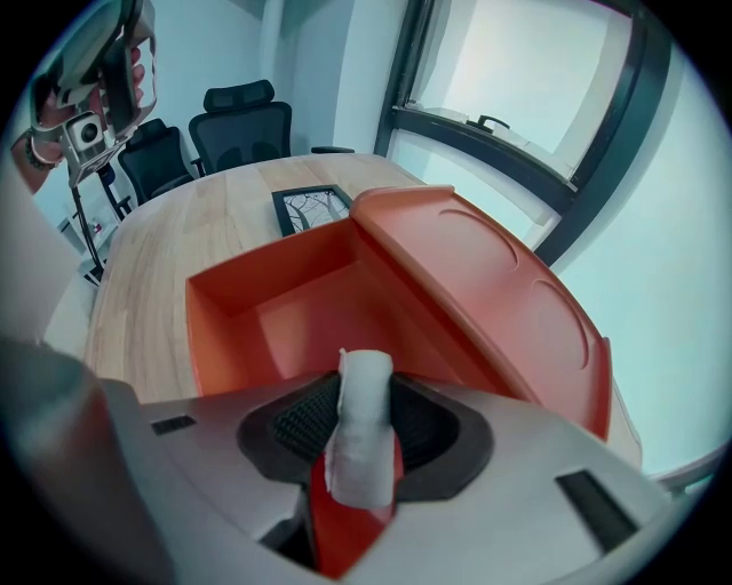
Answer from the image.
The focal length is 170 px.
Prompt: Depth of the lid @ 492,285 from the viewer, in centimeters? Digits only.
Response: 10.1

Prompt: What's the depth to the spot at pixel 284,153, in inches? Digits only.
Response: 27.8

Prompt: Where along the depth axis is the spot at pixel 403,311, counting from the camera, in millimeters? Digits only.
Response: 149

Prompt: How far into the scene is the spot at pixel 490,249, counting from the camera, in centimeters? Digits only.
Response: 12.6

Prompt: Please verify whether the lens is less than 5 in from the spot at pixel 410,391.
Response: Yes

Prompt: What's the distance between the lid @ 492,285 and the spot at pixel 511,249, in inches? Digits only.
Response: 2.7

